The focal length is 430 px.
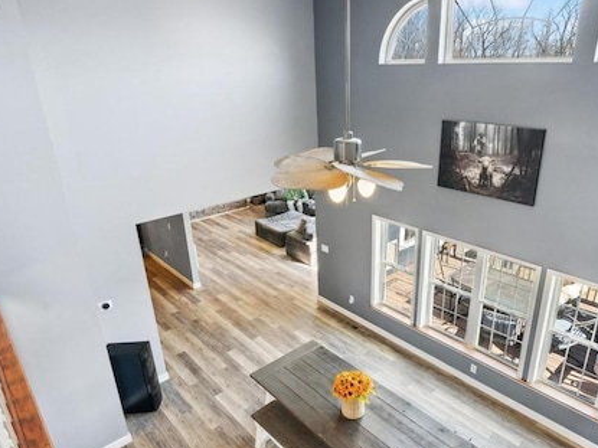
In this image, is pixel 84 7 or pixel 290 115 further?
pixel 290 115

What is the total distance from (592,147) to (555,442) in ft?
10.7

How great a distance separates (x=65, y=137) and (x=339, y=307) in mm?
4593

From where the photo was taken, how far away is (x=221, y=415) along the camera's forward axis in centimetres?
534

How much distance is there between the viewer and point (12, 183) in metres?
3.75

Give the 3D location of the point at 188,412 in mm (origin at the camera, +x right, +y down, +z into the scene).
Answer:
(-1338, 2333, 5422)

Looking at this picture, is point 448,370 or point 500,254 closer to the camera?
point 500,254

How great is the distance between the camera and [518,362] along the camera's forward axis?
480 cm

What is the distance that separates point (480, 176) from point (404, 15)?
213cm

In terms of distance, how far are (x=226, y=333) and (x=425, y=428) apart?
3.89 meters

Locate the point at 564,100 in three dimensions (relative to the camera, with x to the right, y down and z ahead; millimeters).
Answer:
(2449, -1144, 3705)

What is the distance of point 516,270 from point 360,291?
2576mm

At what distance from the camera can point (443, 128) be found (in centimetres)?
474

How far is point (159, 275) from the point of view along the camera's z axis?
921cm

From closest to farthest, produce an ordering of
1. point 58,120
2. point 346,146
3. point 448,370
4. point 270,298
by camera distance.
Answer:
1. point 346,146
2. point 58,120
3. point 448,370
4. point 270,298

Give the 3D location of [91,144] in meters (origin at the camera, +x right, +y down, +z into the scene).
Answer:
(-2.08, -0.80, 4.66)

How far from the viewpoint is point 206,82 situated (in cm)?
528

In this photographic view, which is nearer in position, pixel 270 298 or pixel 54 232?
pixel 54 232

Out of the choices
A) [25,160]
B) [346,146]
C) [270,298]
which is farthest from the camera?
[270,298]

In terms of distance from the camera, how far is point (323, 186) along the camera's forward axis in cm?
243

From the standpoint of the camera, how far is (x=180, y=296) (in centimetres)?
828

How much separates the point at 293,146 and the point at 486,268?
318cm

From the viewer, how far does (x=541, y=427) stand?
4.62 m
